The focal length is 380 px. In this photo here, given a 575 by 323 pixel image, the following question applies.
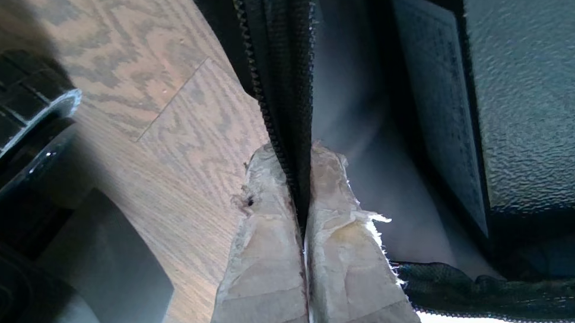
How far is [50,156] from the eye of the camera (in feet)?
1.079

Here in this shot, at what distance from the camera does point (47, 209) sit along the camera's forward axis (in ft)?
1.087

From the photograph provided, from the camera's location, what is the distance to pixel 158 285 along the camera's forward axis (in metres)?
0.418

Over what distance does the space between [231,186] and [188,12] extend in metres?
0.170

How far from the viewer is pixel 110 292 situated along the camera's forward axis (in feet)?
1.088

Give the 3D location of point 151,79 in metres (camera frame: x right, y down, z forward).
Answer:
(-0.119, -0.072, 0.330)

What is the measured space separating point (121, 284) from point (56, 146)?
5.61 inches

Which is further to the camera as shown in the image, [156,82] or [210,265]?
[210,265]

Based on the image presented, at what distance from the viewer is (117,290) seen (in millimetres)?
344

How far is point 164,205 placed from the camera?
16.79 inches

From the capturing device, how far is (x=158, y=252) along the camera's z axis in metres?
0.487

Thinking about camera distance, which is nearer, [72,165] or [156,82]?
[156,82]

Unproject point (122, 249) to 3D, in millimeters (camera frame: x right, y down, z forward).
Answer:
(-166, 88, 370)

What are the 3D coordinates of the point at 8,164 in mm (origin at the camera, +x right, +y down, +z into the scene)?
(-210, 2, 273)

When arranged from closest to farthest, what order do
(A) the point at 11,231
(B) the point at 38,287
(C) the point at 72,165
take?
1. (B) the point at 38,287
2. (A) the point at 11,231
3. (C) the point at 72,165

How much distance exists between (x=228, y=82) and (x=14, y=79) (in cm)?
16.0

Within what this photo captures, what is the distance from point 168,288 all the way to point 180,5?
0.316 m

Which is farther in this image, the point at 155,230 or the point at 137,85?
the point at 155,230

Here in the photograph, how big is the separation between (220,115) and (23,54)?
16.6 centimetres

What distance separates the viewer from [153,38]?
0.307 meters

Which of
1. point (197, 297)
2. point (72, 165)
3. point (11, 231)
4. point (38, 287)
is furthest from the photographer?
point (197, 297)

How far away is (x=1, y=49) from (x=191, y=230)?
26.2 cm

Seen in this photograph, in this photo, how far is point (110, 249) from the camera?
0.352 meters
